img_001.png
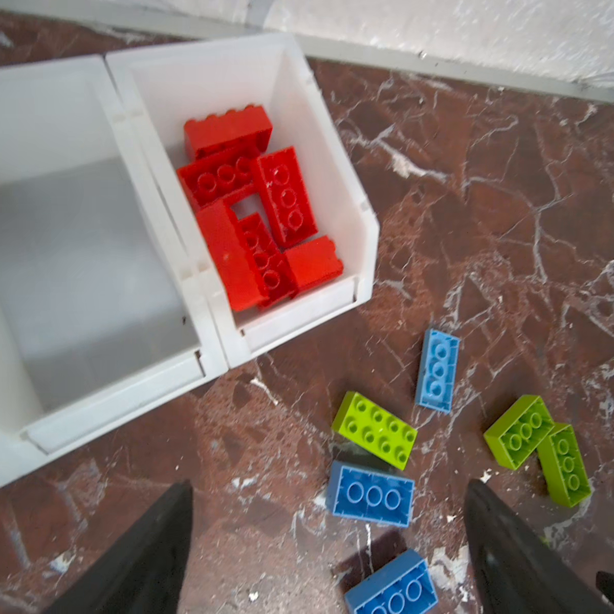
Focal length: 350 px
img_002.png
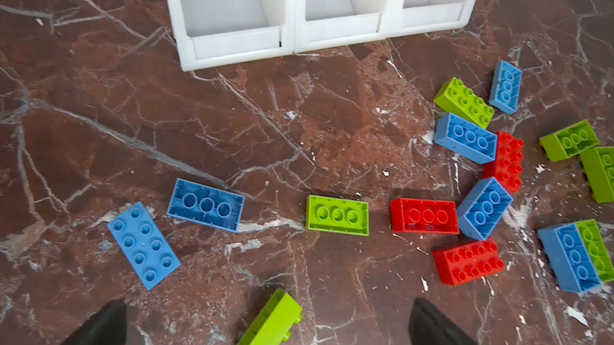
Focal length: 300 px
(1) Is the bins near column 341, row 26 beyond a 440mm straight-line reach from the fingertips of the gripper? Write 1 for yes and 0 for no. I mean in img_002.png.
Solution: 0
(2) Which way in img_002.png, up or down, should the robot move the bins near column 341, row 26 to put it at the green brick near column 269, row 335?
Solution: down
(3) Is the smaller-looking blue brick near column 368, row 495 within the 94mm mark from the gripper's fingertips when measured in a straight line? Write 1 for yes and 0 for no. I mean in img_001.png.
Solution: 0
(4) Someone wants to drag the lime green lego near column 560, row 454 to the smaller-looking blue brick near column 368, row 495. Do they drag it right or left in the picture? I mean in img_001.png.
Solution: left
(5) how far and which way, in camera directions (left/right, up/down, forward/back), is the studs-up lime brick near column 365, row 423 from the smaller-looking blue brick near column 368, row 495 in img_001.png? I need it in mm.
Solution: 2 left / 50 up / 6 forward
